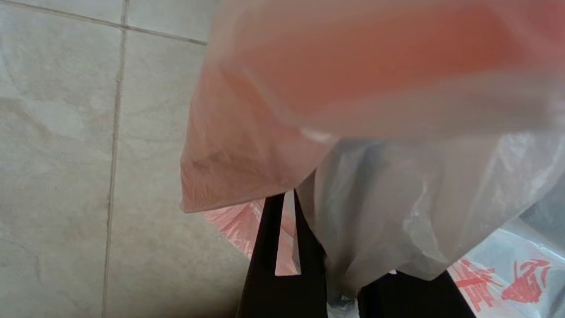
Operator: With the spot at [84, 188] as zero, what's the depth of the spot at [205, 260] (centimetres)? Answer in JSON.
Robot: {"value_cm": 8.9}
Operator: How much farther from the viewer is the spot at [152, 210] than the spot at [118, 104] (centimetres)? Answer in JSON.
Robot: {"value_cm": 6.7}
Operator: The spot at [49, 161] is how far from the camera (centimetres)? Answer in JSON.
Robot: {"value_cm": 36.4}
Operator: Tell me the distance between the camera and the spot at [181, 96]. [centimetres] Answer in JSON.
Robot: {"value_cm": 36.0}
Operator: How far would I have to move to get from the spot at [152, 210] to the spot at [181, 96] in a straight line (centimetres)? Answer in JSON.
Robot: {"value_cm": 13.1}
Operator: I want to know how far the spot at [15, 61] is from the camera. [centimetres] Answer in JSON.
Robot: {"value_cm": 31.5}
Operator: what is distance between the spot at [49, 161] and the spot at [205, 260]
[centimetres] Answer in JSON.
Robot: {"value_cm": 20.0}
